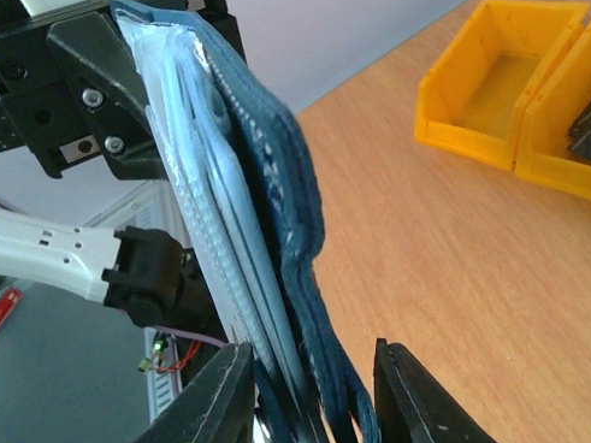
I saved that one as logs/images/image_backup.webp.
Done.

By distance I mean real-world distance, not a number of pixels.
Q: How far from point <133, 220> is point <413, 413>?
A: 76.5 centimeters
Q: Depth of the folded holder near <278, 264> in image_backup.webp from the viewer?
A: 8.8 centimeters
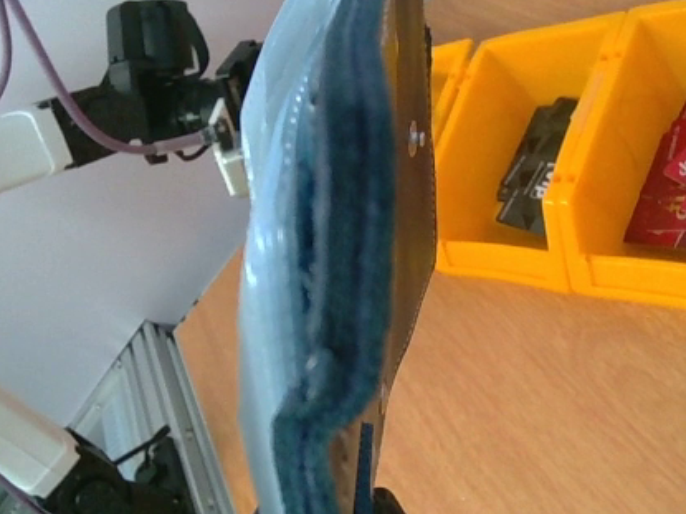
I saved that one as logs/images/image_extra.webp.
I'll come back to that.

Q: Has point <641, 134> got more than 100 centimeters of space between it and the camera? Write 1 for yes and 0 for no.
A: 0
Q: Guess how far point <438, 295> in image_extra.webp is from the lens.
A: 54.3 centimeters
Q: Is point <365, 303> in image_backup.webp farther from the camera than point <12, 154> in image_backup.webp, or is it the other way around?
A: Point <12, 154> in image_backup.webp
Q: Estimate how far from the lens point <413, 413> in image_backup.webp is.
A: 6.7 centimeters
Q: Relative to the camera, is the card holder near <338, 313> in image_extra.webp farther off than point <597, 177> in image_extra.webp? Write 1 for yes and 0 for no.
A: 0
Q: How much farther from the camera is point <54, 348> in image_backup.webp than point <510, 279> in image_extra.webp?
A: 24.3 centimeters
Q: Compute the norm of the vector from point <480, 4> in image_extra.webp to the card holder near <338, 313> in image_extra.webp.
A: 67.6 centimeters
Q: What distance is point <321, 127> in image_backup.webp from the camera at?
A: 67.3 centimeters
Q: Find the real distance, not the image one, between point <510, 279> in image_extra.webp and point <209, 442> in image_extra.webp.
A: 38.7 centimeters
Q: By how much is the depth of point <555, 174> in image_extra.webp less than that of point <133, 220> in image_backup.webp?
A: 36.9 centimeters
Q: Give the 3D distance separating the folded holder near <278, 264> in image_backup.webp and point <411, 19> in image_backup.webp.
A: 74.1 centimeters
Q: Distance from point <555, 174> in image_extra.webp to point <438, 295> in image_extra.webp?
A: 16.6 centimeters
